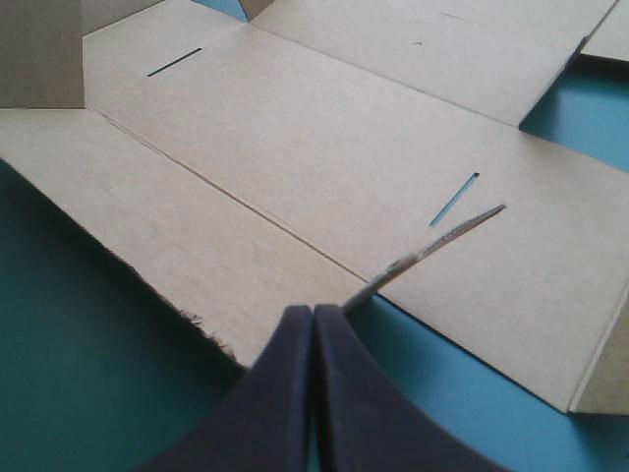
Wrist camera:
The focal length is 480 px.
With respect to the gripper tips, the lateral displacement of the box at pixel (324,138) is 12 millimeters right.
Depth-wise, along the approach, the box at pixel (324,138) lies in front of the fingers by 268 millimeters.
